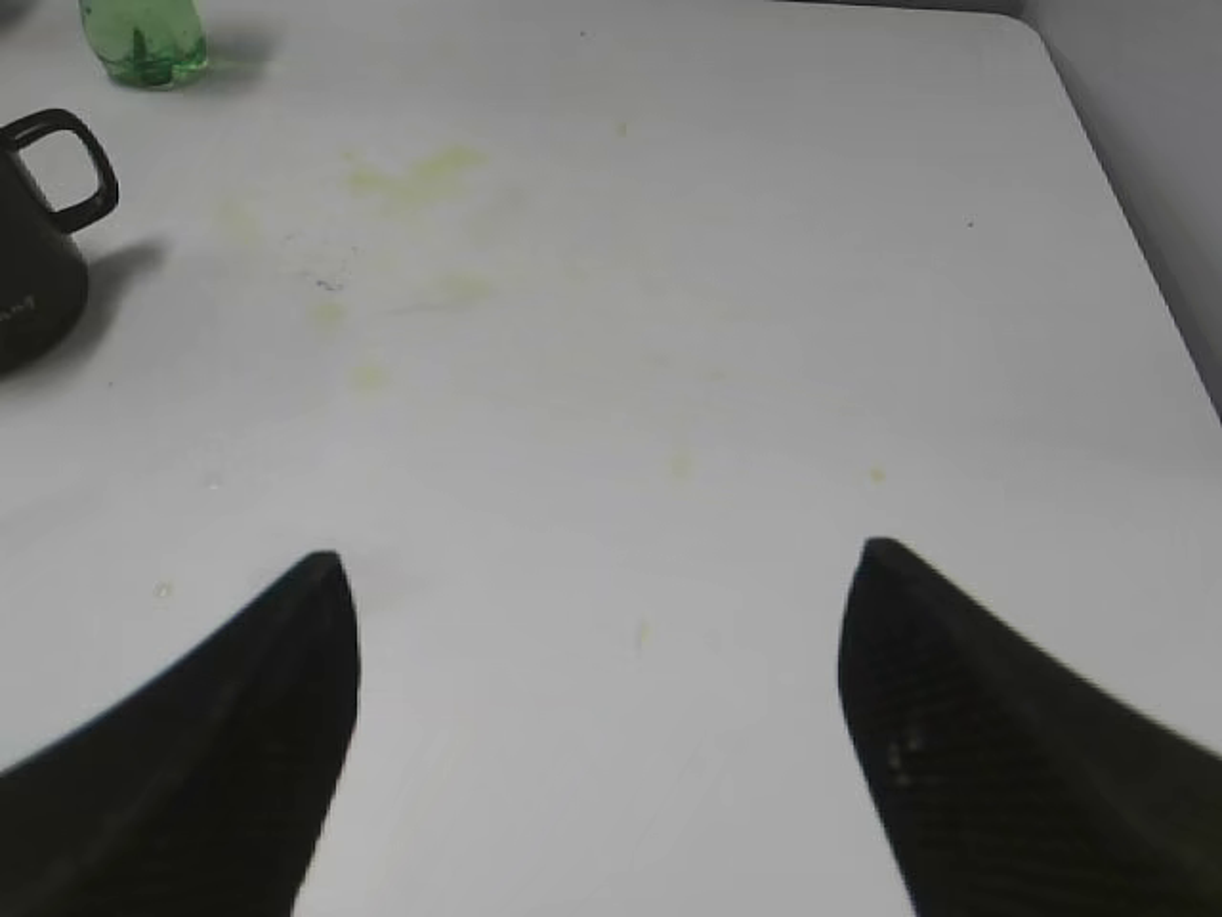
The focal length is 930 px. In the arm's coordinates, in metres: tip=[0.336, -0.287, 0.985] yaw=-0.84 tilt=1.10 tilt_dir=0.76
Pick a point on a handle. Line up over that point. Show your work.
Handle: pixel (35, 125)
Going straight down, the gripper lands: below the image
Error right in the image: about -0.234 m
Error up in the image: about 0.285 m
Image right, in the arm's axes = (cos(yaw), sin(yaw)) = (cos(-0.84), sin(-0.84)) = (0.667, -0.745)
Image up, in the arm's axes = (-sin(yaw), cos(yaw)) = (0.745, 0.667)
Move = error right * image right + error up * image up = -0.234 * (0.667, -0.745) + 0.285 * (0.745, 0.667) = (0.056, 0.364) m
New position = tip + move = (0.336, -0.287) + (0.056, 0.364) = (0.392, 0.077) m
Distance to move = sqrt(0.056^2 + 0.364^2) = 0.368 m
Already lined up (within 0.02 m)? 0.368 >= 0.02, so no
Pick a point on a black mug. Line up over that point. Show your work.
Black mug: pixel (44, 276)
Going straight down, the gripper lands: below the image
Error right in the image: about -0.236 m
Error up in the image: about 0.241 m
Image right, in the arm's axes = (cos(yaw), sin(yaw)) = (cos(-0.84), sin(-0.84)) = (0.667, -0.745)
Image up, in the arm's axes = (-sin(yaw), cos(yaw)) = (0.745, 0.667)
Move = error right * image right + error up * image up = -0.236 * (0.667, -0.745) + 0.241 * (0.745, 0.667) = (0.022, 0.337) m
New position = tip + move = (0.336, -0.287) + (0.022, 0.337) = (0.358, 0.050) m
Distance to move = sqrt(0.022^2 + 0.337^2) = 0.338 m
Already lined up (within 0.02 m)? 0.338 >= 0.02, so no
